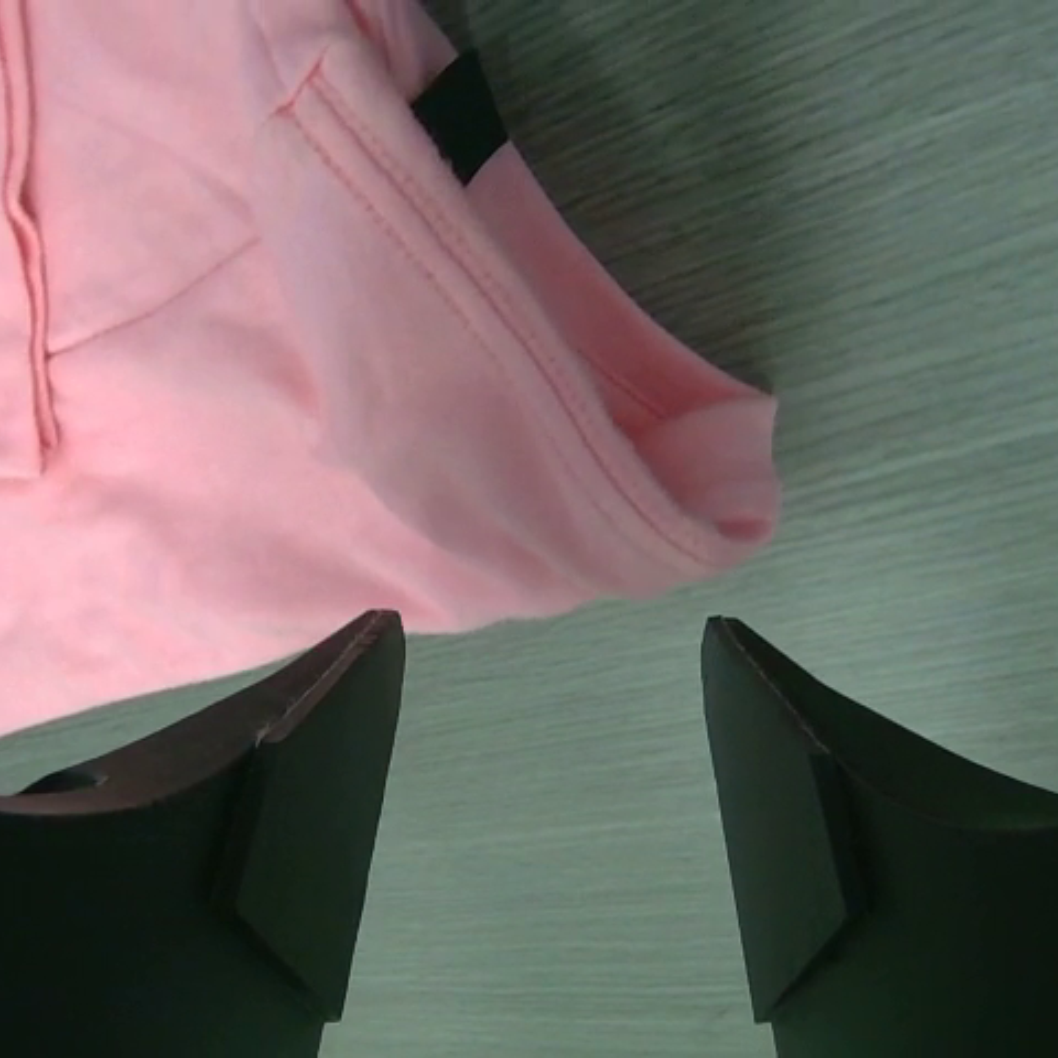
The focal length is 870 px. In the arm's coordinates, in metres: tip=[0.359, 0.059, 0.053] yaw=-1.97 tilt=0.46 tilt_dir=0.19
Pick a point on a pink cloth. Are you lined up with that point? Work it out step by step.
Pink cloth: pixel (219, 384)
Where the gripper would land: (554, 618)
Offset right in the picture ≈ -0.085 m
Offset up in the picture ≈ 0.025 m
Picture right, in the arm's axes = (cos(yaw), sin(yaw)) = (cos(-1.97), sin(-1.97)) = (-0.389, -0.921)
Picture up, in the arm's axes = (-sin(yaw), cos(yaw)) = (0.921, -0.389)
Move = offset right * picture right + offset up * picture up = -0.085 * (-0.389, -0.921) + 0.025 * (0.921, -0.389) = (0.056, 0.069) m
Target = tip + move = (0.359, 0.059) + (0.056, 0.069) = (0.415, 0.128) m
Length of the move = sqrt(0.056^2 + 0.069^2) = 0.089 m
Lined up (within 0.02 m)? 0.089 >= 0.02, so no
